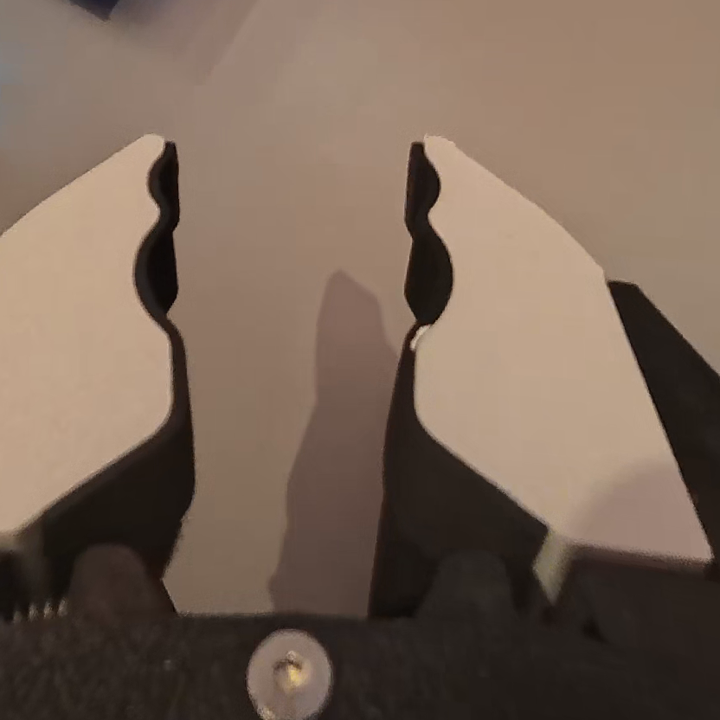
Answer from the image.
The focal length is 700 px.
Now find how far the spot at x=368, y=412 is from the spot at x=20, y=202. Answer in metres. around 0.269 meters
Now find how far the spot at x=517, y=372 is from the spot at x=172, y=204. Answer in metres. around 0.063 meters
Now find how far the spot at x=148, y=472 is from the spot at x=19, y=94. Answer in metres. around 0.429 meters
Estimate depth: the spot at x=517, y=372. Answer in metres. around 0.083 meters
